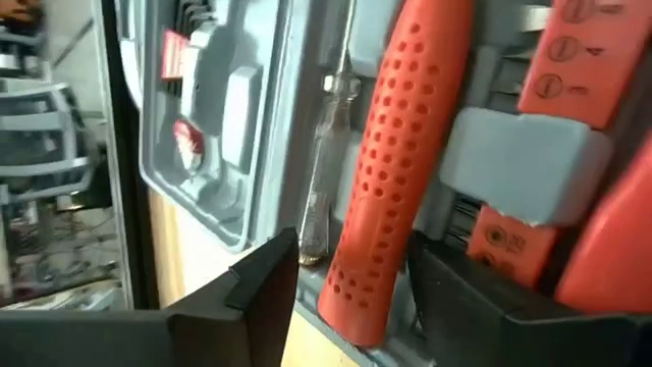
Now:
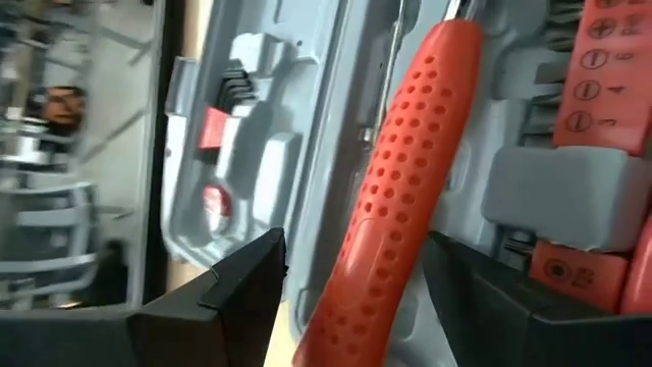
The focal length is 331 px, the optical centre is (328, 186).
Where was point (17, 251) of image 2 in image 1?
[9, 155]
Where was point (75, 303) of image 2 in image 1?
[80, 205]
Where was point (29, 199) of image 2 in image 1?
[6, 103]
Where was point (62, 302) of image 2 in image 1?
[66, 204]
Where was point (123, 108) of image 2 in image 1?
out of view
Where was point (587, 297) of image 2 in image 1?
on the gripper
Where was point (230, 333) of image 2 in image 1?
on the gripper
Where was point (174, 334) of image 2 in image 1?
on the gripper
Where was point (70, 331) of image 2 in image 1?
on the gripper
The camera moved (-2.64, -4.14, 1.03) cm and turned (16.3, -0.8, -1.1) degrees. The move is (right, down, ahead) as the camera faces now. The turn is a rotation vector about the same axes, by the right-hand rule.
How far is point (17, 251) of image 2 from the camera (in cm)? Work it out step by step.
In image 1: (9, 155)
Lens distortion: small
With the camera's turn undone = (9, 155) rotated by (-16.3, 0.8, 1.1) degrees = (14, 244)
Disparity in y = 244 - 251 = -7 px, too small to triangulate
Depth by eye ≈ 178.3 cm
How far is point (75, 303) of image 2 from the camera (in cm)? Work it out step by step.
In image 1: (80, 205)
Lens distortion: small
With the camera's turn undone = (80, 205) rotated by (-16.3, 0.8, 1.1) degrees = (72, 298)
Disparity in y = 298 - 303 = -5 px, too small to triangulate
Depth by eye ≈ 210.2 cm
